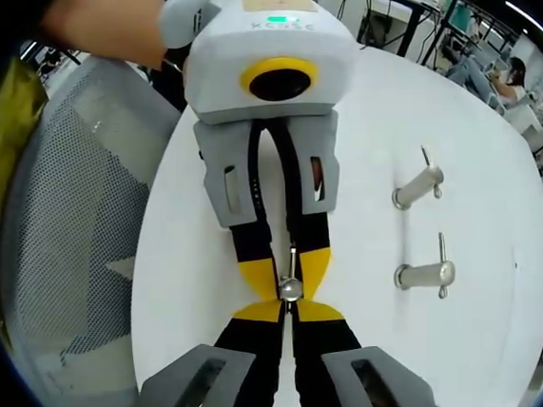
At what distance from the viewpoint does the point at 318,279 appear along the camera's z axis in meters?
0.119

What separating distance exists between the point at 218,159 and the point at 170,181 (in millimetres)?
127

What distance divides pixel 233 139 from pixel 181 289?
143 mm

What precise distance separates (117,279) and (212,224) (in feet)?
0.895

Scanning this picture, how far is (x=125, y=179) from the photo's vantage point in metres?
0.230

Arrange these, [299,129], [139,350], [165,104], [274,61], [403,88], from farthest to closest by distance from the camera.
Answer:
[403,88], [165,104], [139,350], [299,129], [274,61]

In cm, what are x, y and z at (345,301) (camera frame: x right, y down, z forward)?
(6.5, 8.7, 15.4)

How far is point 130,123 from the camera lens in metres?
0.188

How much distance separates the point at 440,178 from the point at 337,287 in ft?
0.436

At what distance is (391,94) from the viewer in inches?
9.83

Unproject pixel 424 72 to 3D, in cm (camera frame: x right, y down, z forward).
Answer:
(35.4, -31.8, 29.4)

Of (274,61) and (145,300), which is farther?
(145,300)

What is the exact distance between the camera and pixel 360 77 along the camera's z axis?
0.864 feet

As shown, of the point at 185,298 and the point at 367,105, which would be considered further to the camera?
the point at 367,105

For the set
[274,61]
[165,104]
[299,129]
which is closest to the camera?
[274,61]

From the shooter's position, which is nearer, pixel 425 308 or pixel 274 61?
pixel 274 61

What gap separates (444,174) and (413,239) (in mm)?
120

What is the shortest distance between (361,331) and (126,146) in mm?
328

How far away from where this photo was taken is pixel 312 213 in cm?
11.6

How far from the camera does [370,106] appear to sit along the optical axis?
0.775 feet

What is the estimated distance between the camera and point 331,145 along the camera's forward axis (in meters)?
0.112

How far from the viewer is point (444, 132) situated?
22.4 cm

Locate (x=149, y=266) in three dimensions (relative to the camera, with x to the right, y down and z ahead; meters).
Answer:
(-0.124, 0.062, 0.170)
